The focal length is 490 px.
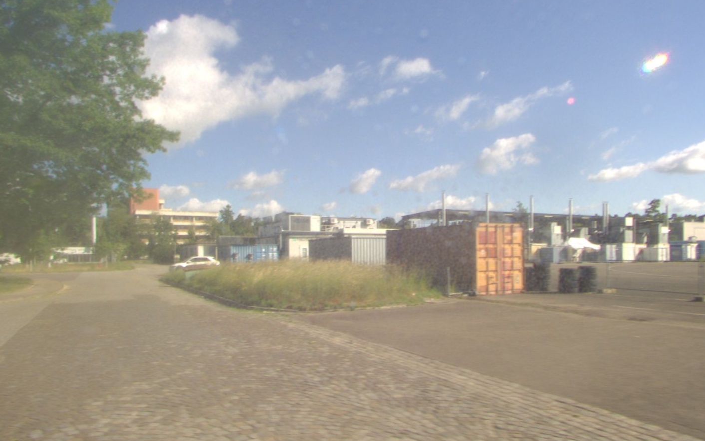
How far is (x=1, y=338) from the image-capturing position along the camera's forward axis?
8.89 metres

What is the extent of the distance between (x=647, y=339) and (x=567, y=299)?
318 inches

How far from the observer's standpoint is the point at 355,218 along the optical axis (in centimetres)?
5944

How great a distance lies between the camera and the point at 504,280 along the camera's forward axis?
18417mm

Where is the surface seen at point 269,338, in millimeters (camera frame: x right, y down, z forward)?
(-1610, 2205, 9280)

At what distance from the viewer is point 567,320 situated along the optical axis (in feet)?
37.8

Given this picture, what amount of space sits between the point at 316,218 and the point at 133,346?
43.0 meters

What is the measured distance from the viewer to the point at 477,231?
58.9 ft

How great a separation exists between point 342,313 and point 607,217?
244 feet

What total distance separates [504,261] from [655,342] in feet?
32.9

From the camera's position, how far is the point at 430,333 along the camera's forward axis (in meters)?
9.79

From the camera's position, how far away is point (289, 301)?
15189mm

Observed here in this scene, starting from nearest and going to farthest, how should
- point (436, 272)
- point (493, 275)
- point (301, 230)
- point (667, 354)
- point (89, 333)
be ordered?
1. point (667, 354)
2. point (89, 333)
3. point (493, 275)
4. point (436, 272)
5. point (301, 230)

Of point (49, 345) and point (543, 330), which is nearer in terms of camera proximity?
point (49, 345)

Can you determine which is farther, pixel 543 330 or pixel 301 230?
pixel 301 230

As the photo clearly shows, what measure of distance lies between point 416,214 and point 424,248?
155 ft

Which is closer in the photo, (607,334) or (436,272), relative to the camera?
(607,334)

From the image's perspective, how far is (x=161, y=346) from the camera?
8229 millimetres

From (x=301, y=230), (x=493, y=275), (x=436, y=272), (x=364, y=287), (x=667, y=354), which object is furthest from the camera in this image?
(x=301, y=230)

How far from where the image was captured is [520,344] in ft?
27.7

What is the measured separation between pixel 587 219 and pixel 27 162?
77.6 m

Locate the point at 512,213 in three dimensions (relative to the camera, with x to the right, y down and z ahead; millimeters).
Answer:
(21867, -879, 68115)

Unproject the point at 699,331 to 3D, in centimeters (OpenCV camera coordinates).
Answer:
(690, 214, 985)
